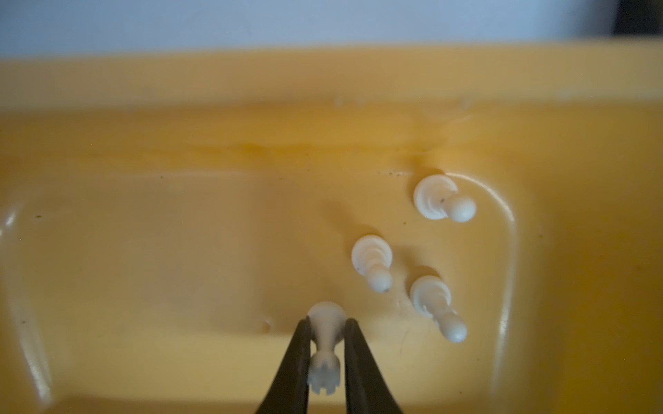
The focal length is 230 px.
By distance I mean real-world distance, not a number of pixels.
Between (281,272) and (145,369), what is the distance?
83 millimetres

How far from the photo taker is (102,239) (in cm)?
9.9

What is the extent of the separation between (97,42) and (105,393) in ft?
0.487

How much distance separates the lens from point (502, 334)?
101mm

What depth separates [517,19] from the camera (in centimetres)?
8.1

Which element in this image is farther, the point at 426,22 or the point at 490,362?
the point at 490,362

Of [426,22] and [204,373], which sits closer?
[426,22]

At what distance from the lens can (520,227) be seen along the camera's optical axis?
0.091 meters

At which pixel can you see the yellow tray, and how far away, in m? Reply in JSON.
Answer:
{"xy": [143, 233], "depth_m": 0.097}

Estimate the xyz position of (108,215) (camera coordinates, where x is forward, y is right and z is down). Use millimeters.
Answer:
(96, -91, 5)

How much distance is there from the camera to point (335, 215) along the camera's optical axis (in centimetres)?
9.3

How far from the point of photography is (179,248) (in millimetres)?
98

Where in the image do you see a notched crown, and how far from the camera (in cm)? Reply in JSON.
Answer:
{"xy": [325, 369], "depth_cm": 8.0}

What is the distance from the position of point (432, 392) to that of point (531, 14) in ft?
0.489

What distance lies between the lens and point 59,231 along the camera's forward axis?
9.8cm

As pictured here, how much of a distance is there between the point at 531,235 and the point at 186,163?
5.36 inches

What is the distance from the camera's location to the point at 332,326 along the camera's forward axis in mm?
94

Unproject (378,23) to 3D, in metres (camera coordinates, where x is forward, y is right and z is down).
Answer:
(0.083, 0.018, -0.059)
